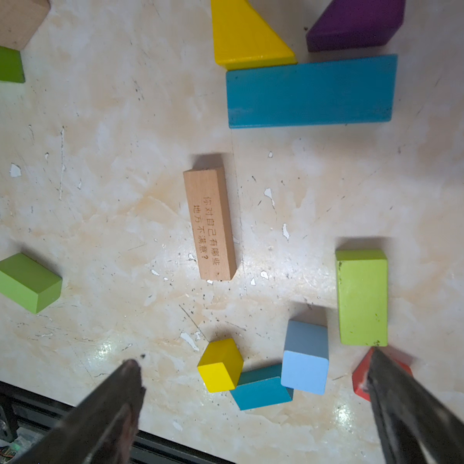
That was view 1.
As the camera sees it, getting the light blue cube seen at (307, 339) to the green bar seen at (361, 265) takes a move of 0.029 m to the right, 0.053 m up and 0.023 m back.
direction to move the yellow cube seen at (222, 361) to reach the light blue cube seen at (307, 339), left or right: right
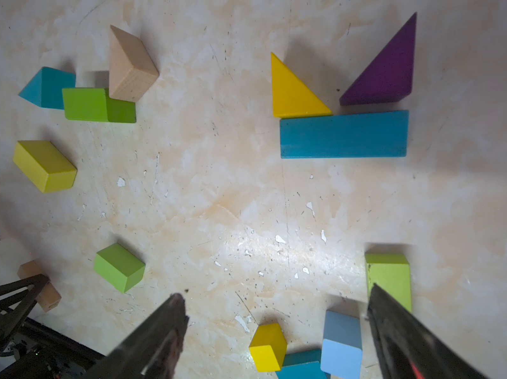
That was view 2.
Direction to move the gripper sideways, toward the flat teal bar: right.
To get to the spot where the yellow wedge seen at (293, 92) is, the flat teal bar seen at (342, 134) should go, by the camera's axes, 0.036 m to the left, 0.026 m up and 0.007 m back.
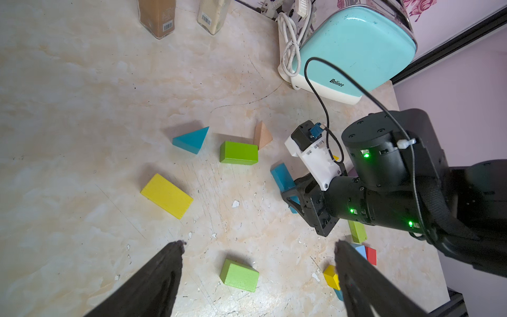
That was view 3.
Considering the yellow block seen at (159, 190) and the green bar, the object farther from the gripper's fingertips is the green bar.
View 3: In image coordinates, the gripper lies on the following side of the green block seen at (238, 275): right.
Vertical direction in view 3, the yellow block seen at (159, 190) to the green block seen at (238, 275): down.
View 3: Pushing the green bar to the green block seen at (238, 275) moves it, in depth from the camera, closer
